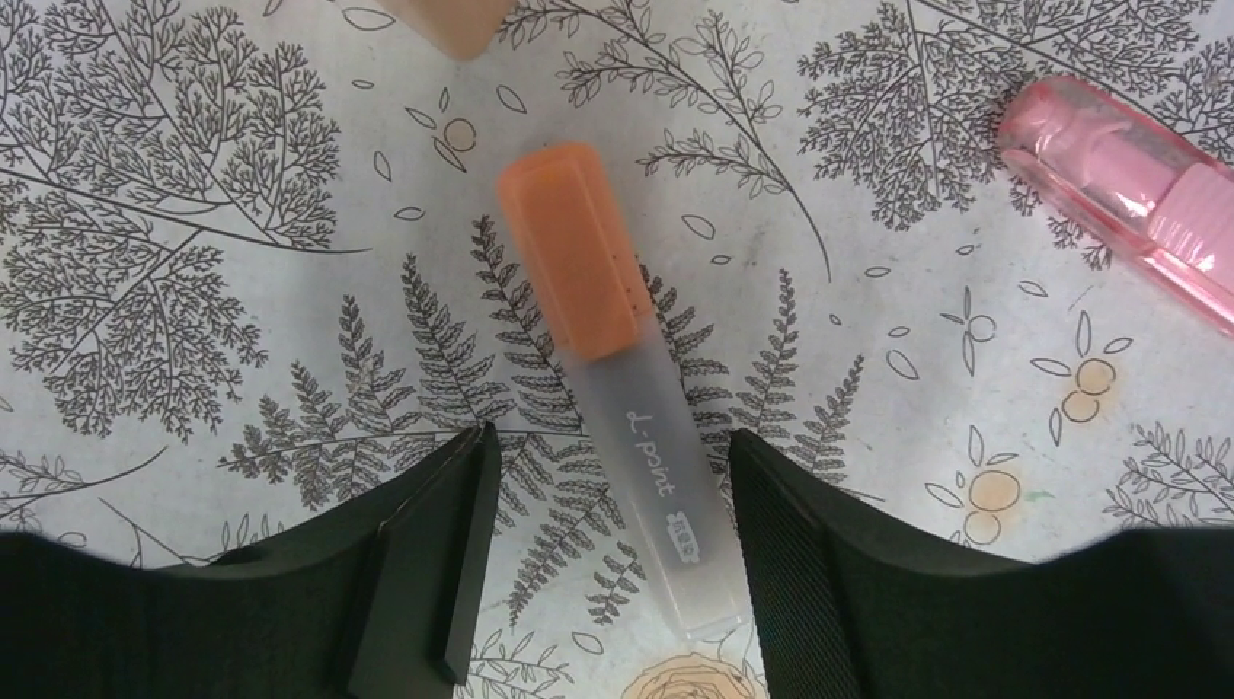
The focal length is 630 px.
Query: Horizontally in the image, is the orange highlighter seen at (x=559, y=203) on the left or the right of the pink highlighter seen at (x=1119, y=174)?
a. right
b. left
Result: b
Query: Is the orange highlighter seen at (x=559, y=203) too wide for the robot's fingers, which open to 1 centimeter?
a. Yes
b. No
Result: a
